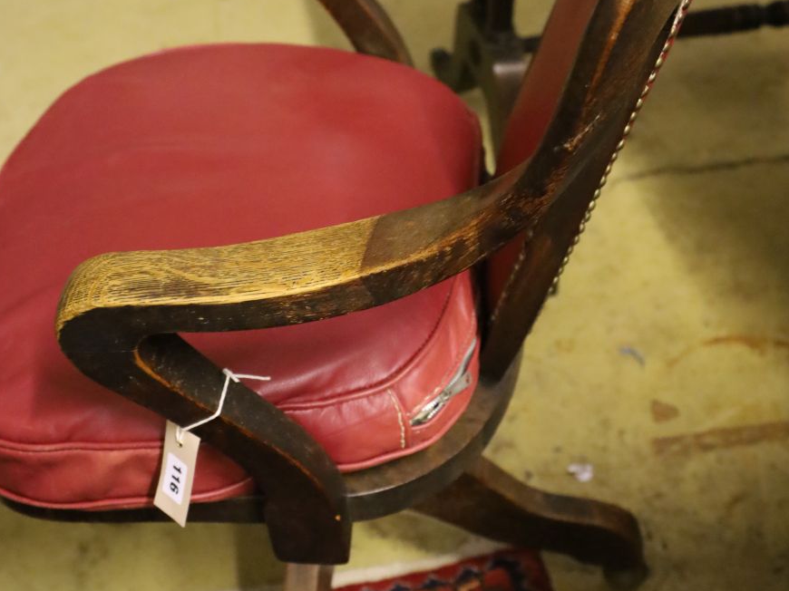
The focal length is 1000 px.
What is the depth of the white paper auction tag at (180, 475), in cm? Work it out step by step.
Edges: (184, 429), (169, 519)
Actual size ≈ 7.0 cm
Apparent size = √((184 - 169)² + (519 - 429)²) = 91 px
Depth = focal length · actual size / apparent size = 1000 · 7.0 / 91 = 76.9 cm
